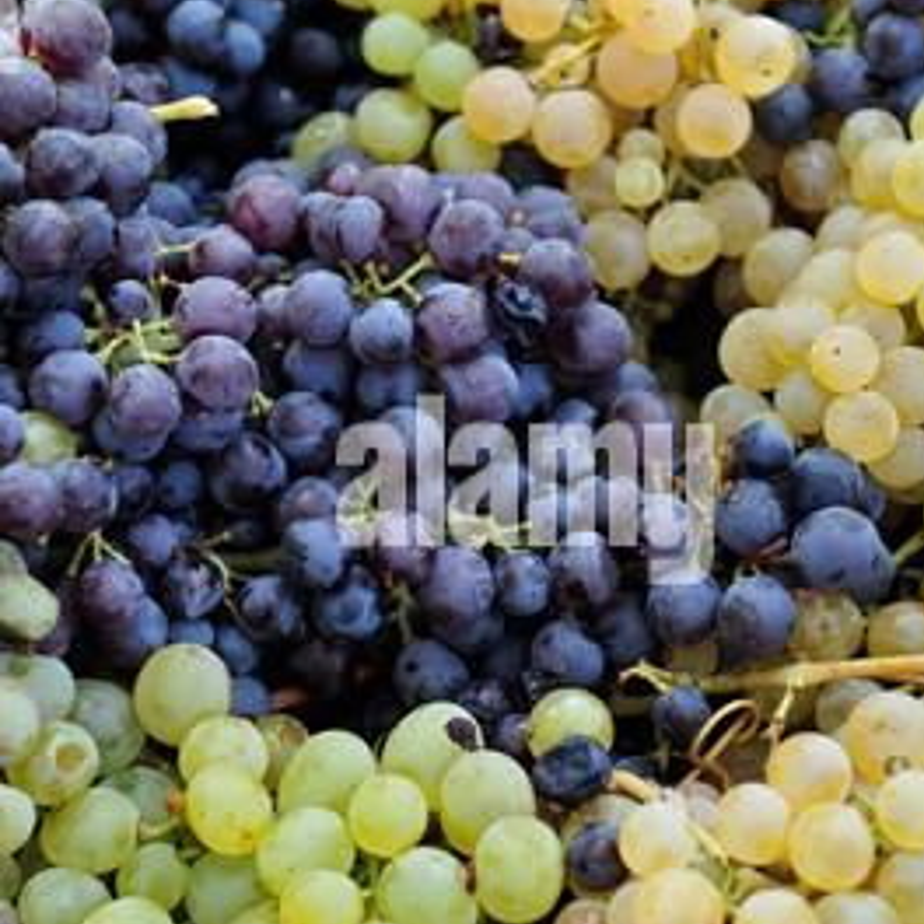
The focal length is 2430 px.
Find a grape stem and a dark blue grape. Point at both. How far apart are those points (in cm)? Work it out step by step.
Grape stem: pixel (831, 673), depth ≈ 45.7 cm
Dark blue grape: pixel (838, 551), depth ≈ 45.6 cm
Difference in the image plane ≈ 2.3 cm
Depth difference = 45.7 − 45.6 = 0.1 cm
Total distance = √(difference in the image plane² + depth difference²) = √(2.3² + 0.1²) = 2.3 cm
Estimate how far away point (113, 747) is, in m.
0.456
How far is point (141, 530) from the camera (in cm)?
46.2
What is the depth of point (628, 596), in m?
0.472
